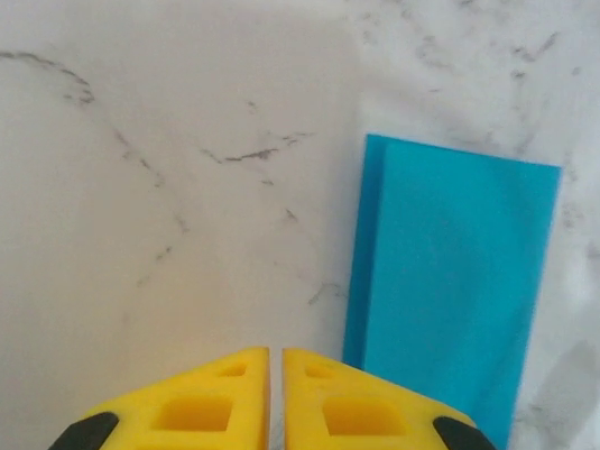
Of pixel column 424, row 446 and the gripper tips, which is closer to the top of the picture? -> the gripper tips
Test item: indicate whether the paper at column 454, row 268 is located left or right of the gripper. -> right
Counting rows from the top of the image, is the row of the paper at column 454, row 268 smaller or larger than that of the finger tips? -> smaller
